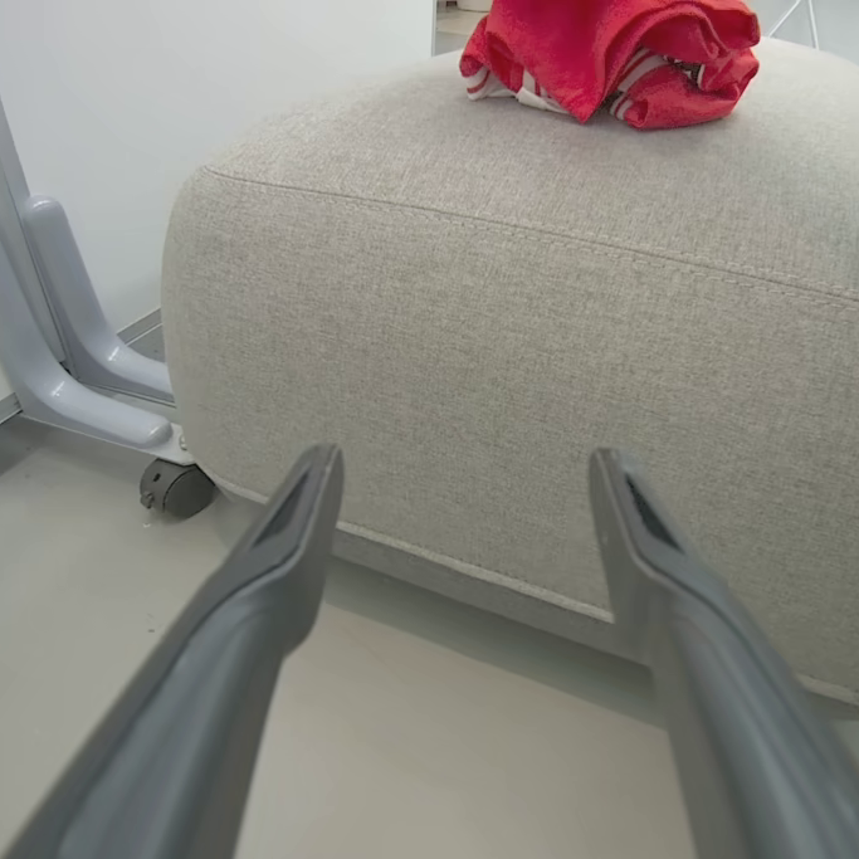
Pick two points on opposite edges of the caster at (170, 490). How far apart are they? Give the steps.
Actual size ≈ 6.2 cm
Edges: (139, 484), (213, 499)
Size in the image = sqrt((213 - 139)^2 + (499 - 484)^2) = 76 px
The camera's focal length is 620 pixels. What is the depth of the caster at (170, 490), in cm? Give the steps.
Distance = focal length * actual size / size in the image = 620 * 6.2 / 76 = 50.6 cm
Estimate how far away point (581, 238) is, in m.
0.281
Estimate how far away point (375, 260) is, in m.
0.303
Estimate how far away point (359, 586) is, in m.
0.489
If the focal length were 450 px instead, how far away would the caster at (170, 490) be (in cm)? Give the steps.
Distance = focal length * actual size / size in the image = 450 * 6.2 / 76 = 36.7 cm
